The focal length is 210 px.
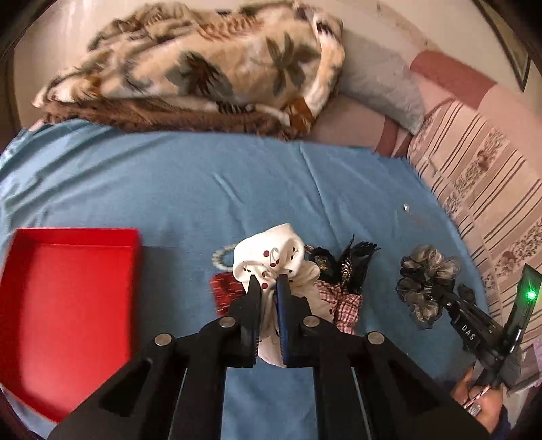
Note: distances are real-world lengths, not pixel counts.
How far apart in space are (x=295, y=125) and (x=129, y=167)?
1.238 feet

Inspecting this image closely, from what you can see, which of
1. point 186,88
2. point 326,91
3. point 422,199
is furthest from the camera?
point 422,199

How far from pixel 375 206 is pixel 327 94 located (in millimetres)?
268

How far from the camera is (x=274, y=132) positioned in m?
0.46

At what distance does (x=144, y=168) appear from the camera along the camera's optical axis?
0.989ft

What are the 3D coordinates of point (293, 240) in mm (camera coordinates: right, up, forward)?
(14, -8, 121)

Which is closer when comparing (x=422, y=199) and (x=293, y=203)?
(x=293, y=203)

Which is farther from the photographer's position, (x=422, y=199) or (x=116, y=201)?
(x=422, y=199)

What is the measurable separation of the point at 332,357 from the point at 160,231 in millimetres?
248

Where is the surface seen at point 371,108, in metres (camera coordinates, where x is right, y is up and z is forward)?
(0.295, 0.342, 0.479)

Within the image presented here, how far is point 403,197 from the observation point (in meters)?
0.45

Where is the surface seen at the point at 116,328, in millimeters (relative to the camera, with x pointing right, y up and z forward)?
(-157, -104, 151)

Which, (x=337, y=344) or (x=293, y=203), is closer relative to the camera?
(x=337, y=344)

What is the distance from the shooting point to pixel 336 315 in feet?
0.69

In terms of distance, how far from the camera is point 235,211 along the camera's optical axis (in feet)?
0.96

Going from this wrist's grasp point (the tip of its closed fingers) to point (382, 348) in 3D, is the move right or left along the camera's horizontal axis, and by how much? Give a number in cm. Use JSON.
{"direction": "right", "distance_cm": 4.0}

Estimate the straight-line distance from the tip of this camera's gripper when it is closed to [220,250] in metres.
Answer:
0.13

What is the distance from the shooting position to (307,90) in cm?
39.7

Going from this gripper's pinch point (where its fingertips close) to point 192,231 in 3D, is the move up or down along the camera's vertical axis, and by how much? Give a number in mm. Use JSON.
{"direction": "up", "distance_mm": 29}

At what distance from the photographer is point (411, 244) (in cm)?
34.6

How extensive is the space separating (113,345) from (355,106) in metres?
0.68

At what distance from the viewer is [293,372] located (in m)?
0.18

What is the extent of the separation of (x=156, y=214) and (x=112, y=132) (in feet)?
0.94

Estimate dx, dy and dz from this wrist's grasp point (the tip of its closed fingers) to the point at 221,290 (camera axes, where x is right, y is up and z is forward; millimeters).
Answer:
(-47, -28, 63)

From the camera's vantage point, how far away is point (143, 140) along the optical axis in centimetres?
34.6

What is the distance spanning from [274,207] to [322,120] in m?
0.33

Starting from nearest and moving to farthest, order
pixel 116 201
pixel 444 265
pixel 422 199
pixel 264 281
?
pixel 264 281 < pixel 444 265 < pixel 116 201 < pixel 422 199
